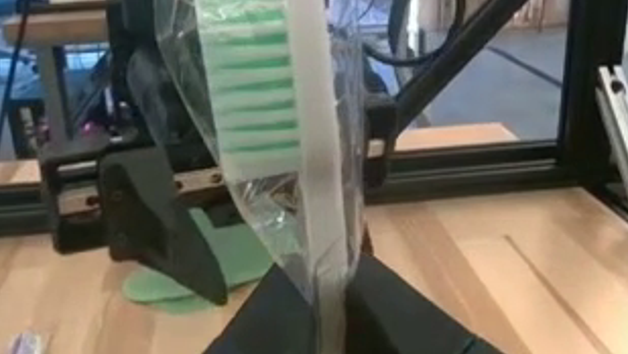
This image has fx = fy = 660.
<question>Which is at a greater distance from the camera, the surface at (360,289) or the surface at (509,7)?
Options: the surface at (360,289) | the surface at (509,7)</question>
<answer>the surface at (509,7)</answer>
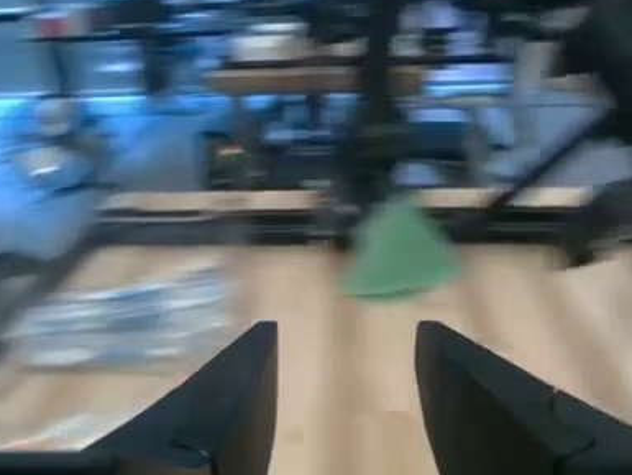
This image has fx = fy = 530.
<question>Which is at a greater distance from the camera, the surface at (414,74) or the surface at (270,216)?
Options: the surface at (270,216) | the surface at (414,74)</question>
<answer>the surface at (414,74)</answer>
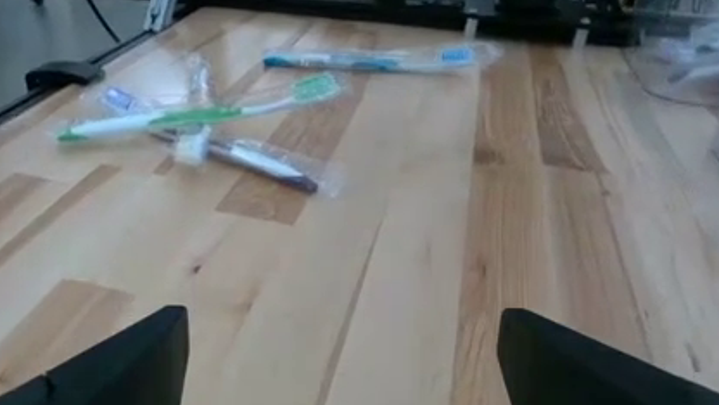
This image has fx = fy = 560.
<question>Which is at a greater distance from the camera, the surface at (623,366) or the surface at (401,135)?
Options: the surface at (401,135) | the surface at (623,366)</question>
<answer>the surface at (401,135)</answer>
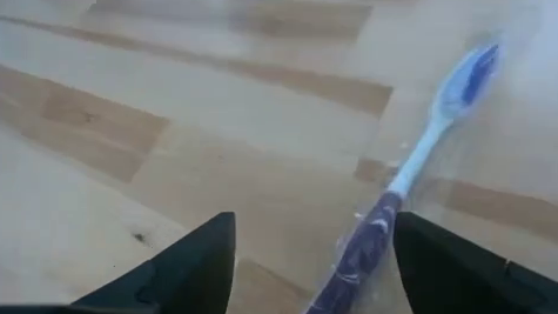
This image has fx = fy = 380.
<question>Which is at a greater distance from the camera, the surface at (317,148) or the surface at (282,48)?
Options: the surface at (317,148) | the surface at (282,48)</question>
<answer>the surface at (282,48)</answer>
